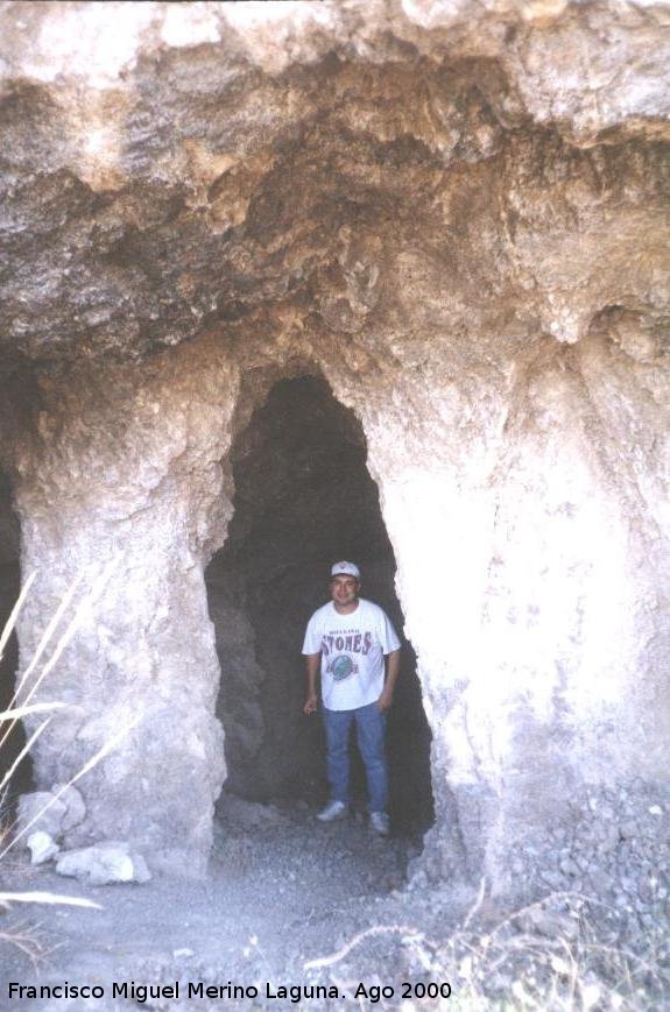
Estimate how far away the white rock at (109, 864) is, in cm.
310.4
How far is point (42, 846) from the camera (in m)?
3.13
